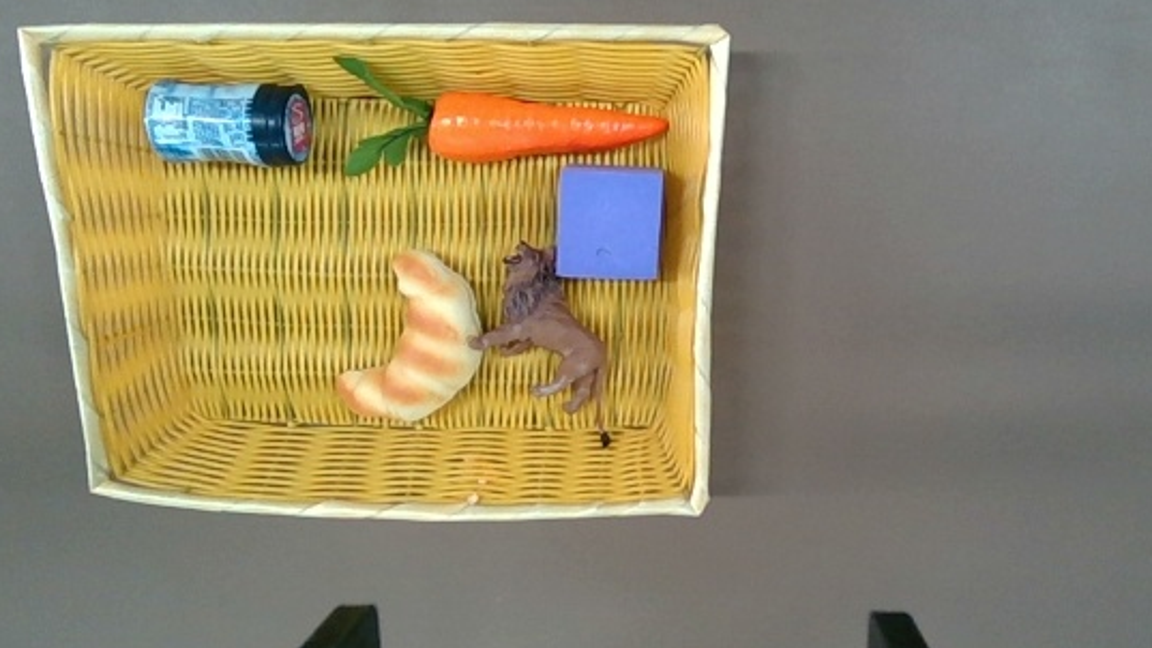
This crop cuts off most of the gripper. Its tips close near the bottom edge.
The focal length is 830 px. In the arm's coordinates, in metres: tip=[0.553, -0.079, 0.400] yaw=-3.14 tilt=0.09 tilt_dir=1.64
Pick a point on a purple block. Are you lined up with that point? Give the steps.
Purple block: pixel (612, 224)
Going straight down, the gripper lands at: (661, 297)
Gap right in the image ~ -0.027 m
Gap up in the image ~ 0.053 m
Image right, in the arm's axes = (cos(yaw), sin(yaw)) = (cos(-3.14), sin(-3.14)) = (-1.000, -0.002)
Image up, in the arm's axes = (-sin(yaw), cos(yaw)) = (0.002, -1.000)
Move = gap right * image right + gap up * image up = -0.027 * (-1.000, -0.002) + 0.053 * (0.002, -1.000) = (0.027, -0.053) m
New position = tip + move = (0.553, -0.079) + (0.027, -0.053) = (0.580, -0.132) m
Length of the move = sqrt(0.027**2 + (-0.053)**2) = 0.059 m
Lined up (within 0.02 m)? 0.059 >= 0.02, so no
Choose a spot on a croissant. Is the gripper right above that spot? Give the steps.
Croissant: pixel (419, 363)
Going straight down, the gripper lands at: (661, 297)
Gap right in the image ~ -0.153 m
Gap up in the image ~ -0.036 m
Image right, in the arm's axes = (cos(yaw), sin(yaw)) = (cos(-3.14), sin(-3.14)) = (-1.000, -0.002)
Image up, in the arm's axes = (-sin(yaw), cos(yaw)) = (0.002, -1.000)
Move = gap right * image right + gap up * image up = -0.153 * (-1.000, -0.002) + (-0.036) * (0.002, -1.000) = (0.153, 0.036) m
New position = tip + move = (0.553, -0.079) + (0.153, 0.036) = (0.706, -0.043) m
Length of the move = sqrt(0.153**2 + 0.036**2) = 0.157 m
Lined up (within 0.02 m)? 0.157 >= 0.02, so no
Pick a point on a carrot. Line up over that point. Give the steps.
Carrot: pixel (543, 129)
Going straight down, the gripper lands at: (661, 297)
Gap right in the image ~ -0.070 m
Gap up in the image ~ 0.108 m
Image right, in the arm's axes = (cos(yaw), sin(yaw)) = (cos(-3.14), sin(-3.14)) = (-1.000, -0.002)
Image up, in the arm's axes = (-sin(yaw), cos(yaw)) = (0.002, -1.000)
Move = gap right * image right + gap up * image up = -0.070 * (-1.000, -0.002) + 0.108 * (0.002, -1.000) = (0.070, -0.108) m
New position = tip + move = (0.553, -0.079) + (0.070, -0.108) = (0.623, -0.187) m
Length of the move = sqrt(0.070**2 + (-0.108)**2) = 0.129 m
Lined up to begin with (within 0.02 m)? 0.129 >= 0.02, so no
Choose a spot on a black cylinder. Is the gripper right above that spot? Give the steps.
Black cylinder: pixel (222, 125)
Going straight down, the gripper lands at: (661, 297)
Gap right in the image ~ -0.252 m
Gap up in the image ~ 0.111 m
Image right, in the arm's axes = (cos(yaw), sin(yaw)) = (cos(-3.14), sin(-3.14)) = (-1.000, -0.002)
Image up, in the arm's axes = (-sin(yaw), cos(yaw)) = (0.002, -1.000)
Move = gap right * image right + gap up * image up = -0.252 * (-1.000, -0.002) + 0.111 * (0.002, -1.000) = (0.252, -0.110) m
New position = tip + move = (0.553, -0.079) + (0.252, -0.110) = (0.805, -0.189) m
Length of the move = sqrt(0.252**2 + (-0.110)**2) = 0.275 m
Lined up (within 0.02 m)? 0.275 >= 0.02, so no
